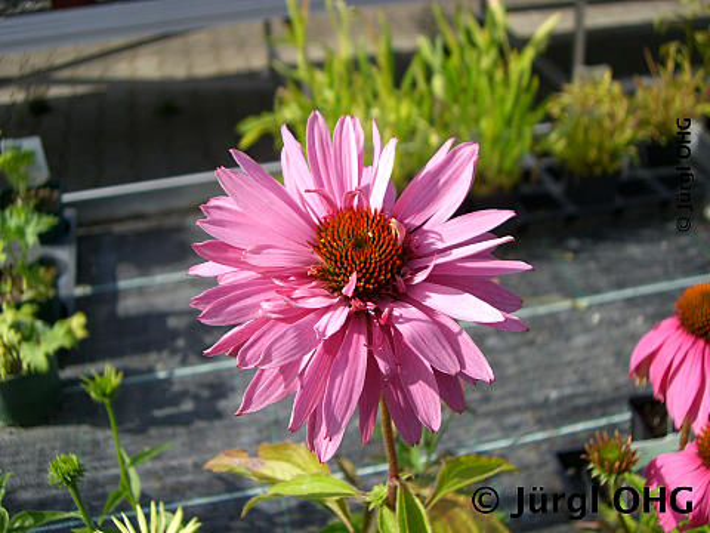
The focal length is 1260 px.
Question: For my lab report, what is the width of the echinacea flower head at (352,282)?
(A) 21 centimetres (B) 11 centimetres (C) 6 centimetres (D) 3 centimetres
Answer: B

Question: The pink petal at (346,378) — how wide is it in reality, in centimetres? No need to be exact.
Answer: 1 centimetre

